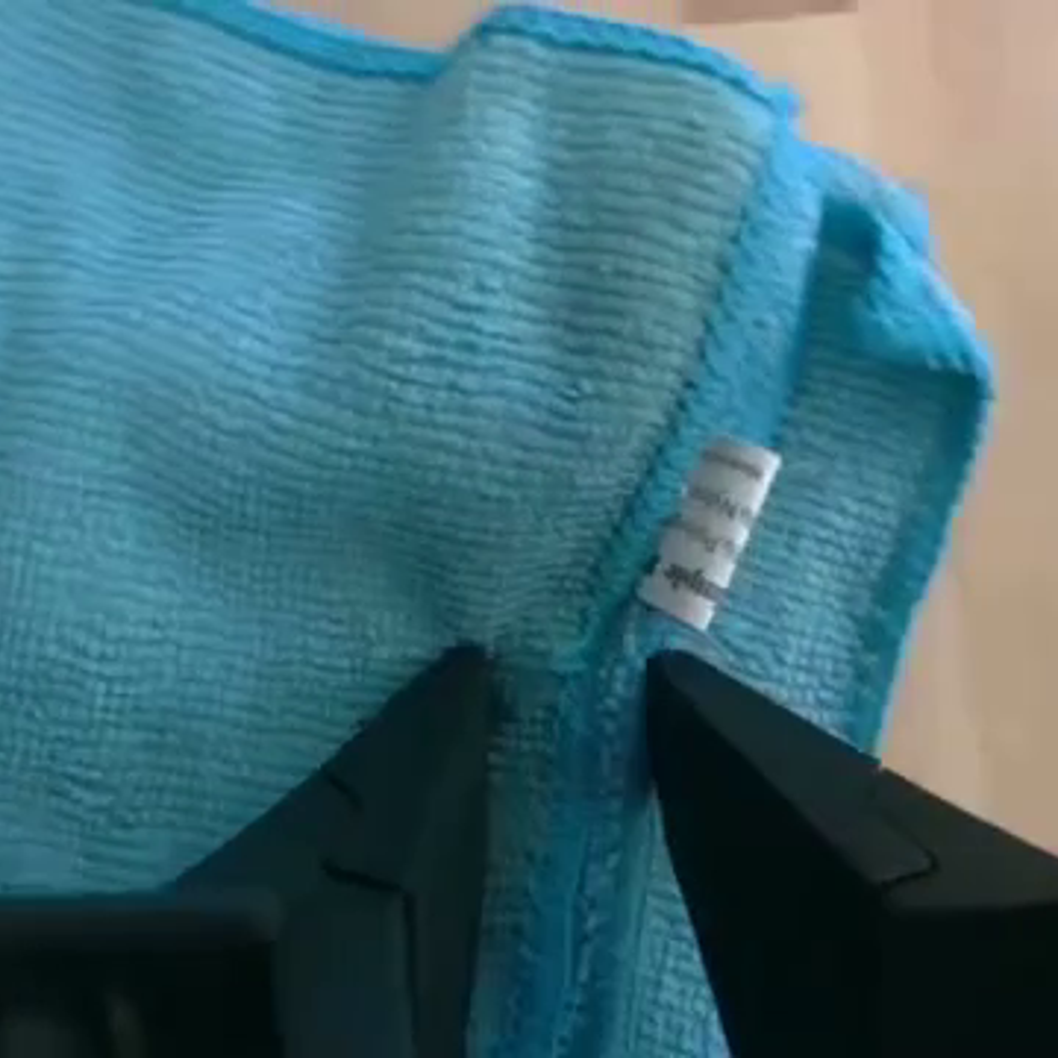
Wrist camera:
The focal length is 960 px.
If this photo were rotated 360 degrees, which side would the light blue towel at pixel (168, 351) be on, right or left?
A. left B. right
A
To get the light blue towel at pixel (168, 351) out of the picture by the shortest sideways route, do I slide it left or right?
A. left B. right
A
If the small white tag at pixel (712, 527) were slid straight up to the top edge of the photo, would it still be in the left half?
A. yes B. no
B
